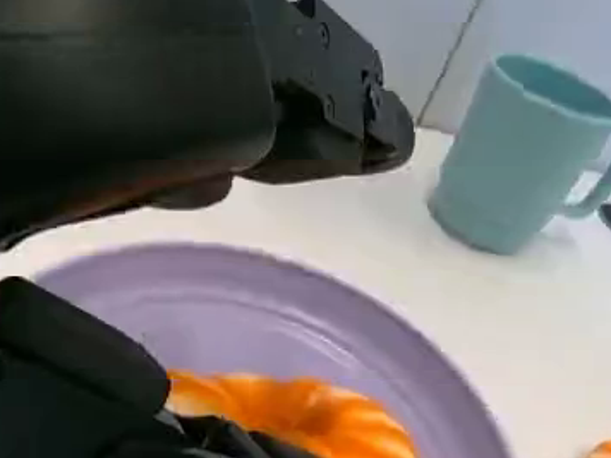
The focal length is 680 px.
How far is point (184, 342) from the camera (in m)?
0.275
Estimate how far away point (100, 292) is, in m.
0.268
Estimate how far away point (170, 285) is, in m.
0.287
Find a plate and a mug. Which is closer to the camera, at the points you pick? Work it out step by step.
Plate: pixel (210, 307), depth ≈ 29.0 cm
Mug: pixel (538, 122), depth ≈ 34.9 cm
Comparison: 29.0 < 34.9
Closer: plate
